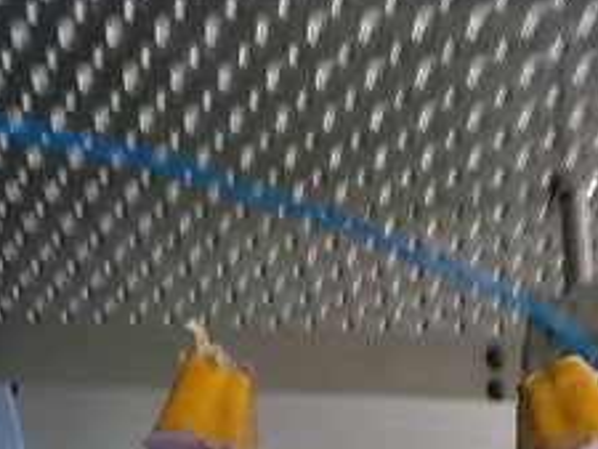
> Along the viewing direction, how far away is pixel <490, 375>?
43.2 cm
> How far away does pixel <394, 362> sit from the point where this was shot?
44.0 cm
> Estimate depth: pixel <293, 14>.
30.4 cm
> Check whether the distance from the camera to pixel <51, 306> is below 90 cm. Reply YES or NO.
YES
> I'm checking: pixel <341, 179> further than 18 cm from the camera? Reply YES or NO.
YES
